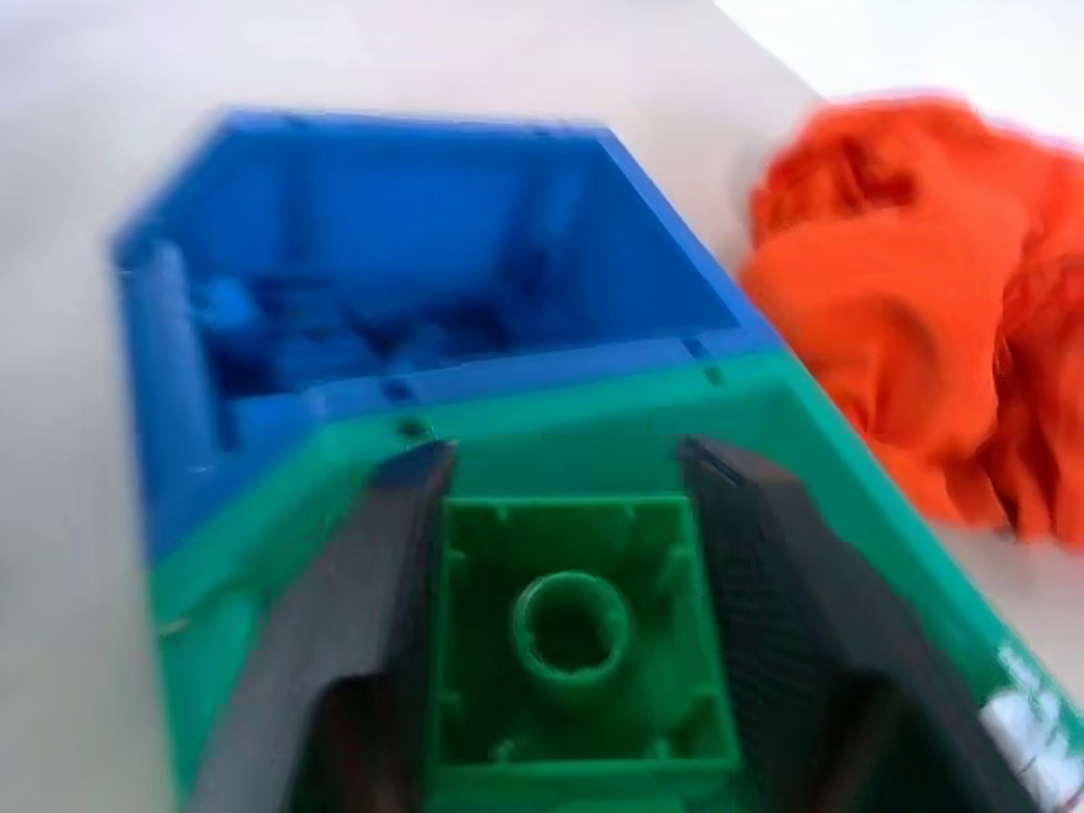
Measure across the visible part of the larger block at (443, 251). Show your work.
True size ≈ 17.7 cm
Edge pixels: (130, 359), (649, 181)
Size in pixels = sqrt((649 - 130)^2 + (359 - 181)^2) = 549 px
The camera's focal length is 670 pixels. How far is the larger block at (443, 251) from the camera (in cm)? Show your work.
Depth = focal length * true size / size in pixels = 670 * 17.7 / 549 = 21.6 cm
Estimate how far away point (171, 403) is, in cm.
16.2
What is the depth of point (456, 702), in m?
0.071
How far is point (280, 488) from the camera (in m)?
0.127
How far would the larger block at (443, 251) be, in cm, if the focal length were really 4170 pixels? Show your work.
Depth = focal length * true size / size in pixels = 4170 * 17.7 / 549 = 134.4 cm
